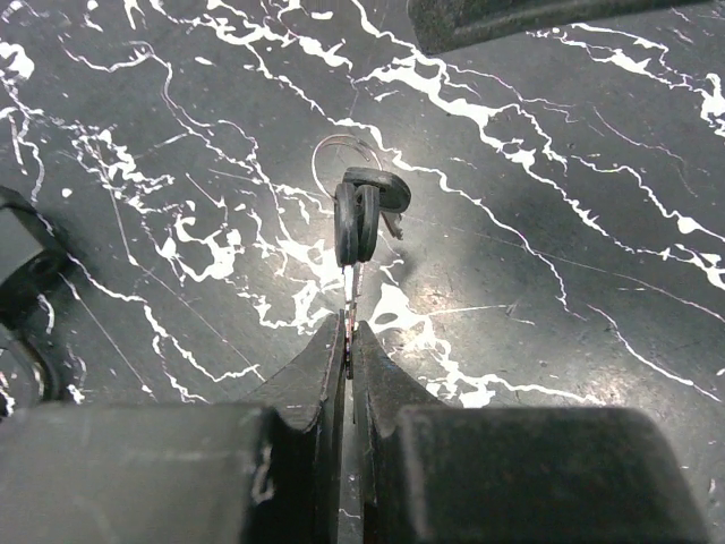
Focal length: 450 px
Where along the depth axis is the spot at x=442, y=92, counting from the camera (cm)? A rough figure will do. 21
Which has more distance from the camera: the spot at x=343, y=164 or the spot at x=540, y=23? spot at x=343, y=164
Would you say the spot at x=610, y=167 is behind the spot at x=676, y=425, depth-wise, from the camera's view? yep
